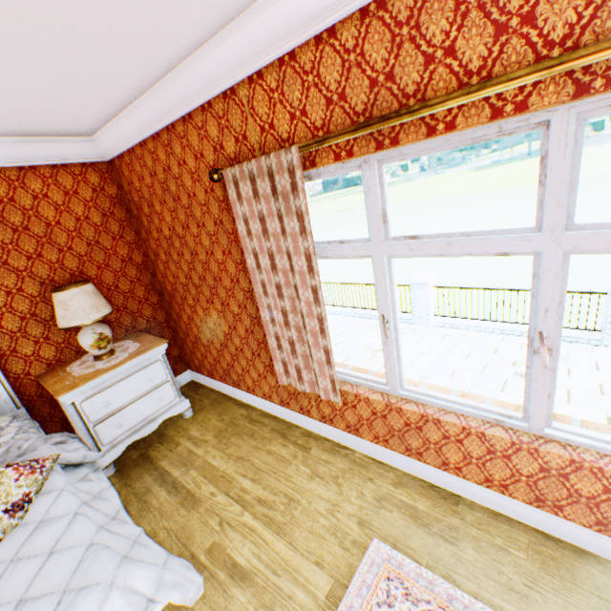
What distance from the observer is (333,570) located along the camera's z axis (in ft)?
6.32

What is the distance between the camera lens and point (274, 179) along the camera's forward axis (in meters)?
1.98

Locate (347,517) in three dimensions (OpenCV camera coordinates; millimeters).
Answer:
(307, 1537, 2211)

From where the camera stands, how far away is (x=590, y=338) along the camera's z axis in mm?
9203

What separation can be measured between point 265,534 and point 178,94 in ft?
10.9

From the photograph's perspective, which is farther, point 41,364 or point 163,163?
point 41,364

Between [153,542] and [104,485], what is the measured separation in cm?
75

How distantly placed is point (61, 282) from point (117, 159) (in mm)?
1451

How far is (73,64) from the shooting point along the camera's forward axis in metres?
1.85

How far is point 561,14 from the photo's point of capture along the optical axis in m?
1.07

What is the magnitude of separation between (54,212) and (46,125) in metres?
0.82

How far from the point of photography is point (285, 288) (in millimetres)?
2354

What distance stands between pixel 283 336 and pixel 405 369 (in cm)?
140

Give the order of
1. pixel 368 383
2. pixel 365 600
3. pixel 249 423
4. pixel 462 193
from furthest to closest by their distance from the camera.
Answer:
pixel 462 193, pixel 249 423, pixel 368 383, pixel 365 600

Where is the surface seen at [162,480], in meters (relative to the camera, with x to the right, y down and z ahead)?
(-1.33, 1.64, 2.85)

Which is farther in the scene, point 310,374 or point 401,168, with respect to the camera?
point 401,168

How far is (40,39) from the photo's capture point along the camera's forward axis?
156 centimetres

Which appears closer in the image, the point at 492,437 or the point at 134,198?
the point at 492,437

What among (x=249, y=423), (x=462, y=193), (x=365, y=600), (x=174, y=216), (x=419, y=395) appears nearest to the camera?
(x=365, y=600)

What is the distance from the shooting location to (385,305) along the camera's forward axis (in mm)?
2094

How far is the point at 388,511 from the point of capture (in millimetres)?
2199

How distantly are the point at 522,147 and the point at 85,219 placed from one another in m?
75.6

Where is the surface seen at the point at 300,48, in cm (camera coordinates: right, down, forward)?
(-3, -141, 167)
